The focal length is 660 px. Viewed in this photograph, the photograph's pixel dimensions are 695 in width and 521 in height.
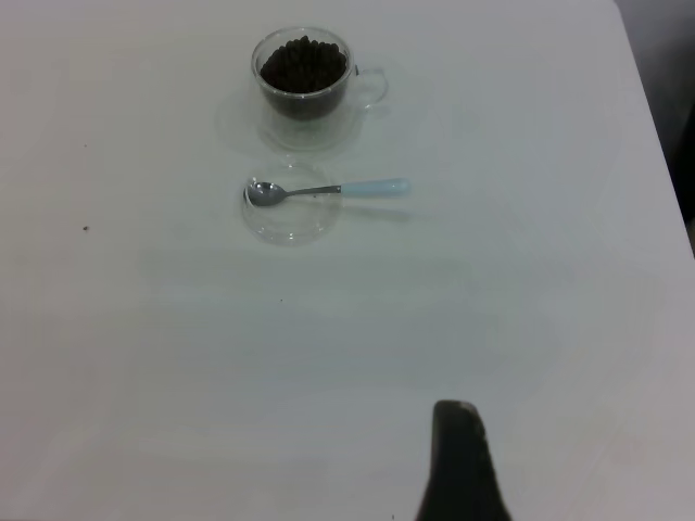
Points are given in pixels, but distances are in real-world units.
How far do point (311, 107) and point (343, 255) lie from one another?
13.0cm

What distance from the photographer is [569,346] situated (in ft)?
1.653

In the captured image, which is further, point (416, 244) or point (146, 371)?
point (416, 244)

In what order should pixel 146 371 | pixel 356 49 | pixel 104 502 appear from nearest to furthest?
pixel 104 502 → pixel 146 371 → pixel 356 49

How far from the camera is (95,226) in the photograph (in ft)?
1.882

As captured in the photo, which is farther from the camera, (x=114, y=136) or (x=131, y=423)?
(x=114, y=136)

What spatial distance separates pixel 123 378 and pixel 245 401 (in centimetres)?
9.5

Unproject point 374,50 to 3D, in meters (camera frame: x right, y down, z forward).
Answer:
(0.033, -0.223, 0.683)

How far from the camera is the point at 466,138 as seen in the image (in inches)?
24.31

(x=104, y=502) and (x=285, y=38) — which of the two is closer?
(x=104, y=502)

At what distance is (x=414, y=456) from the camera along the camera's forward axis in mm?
462

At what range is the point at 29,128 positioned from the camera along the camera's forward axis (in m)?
0.634

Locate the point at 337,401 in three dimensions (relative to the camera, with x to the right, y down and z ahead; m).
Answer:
(-0.003, 0.099, 0.485)

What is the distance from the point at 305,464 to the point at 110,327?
0.190 metres

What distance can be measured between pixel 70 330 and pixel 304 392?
0.193m

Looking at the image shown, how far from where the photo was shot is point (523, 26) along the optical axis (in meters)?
0.698

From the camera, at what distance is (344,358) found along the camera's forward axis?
1.649ft

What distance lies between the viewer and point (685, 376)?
0.489 metres

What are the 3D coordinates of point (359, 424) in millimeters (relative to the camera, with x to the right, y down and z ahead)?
(13, 114, 475)

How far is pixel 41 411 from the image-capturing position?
486 mm

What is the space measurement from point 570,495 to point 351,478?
14.7 centimetres

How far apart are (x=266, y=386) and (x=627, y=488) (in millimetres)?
258

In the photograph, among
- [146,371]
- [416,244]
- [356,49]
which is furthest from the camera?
[356,49]
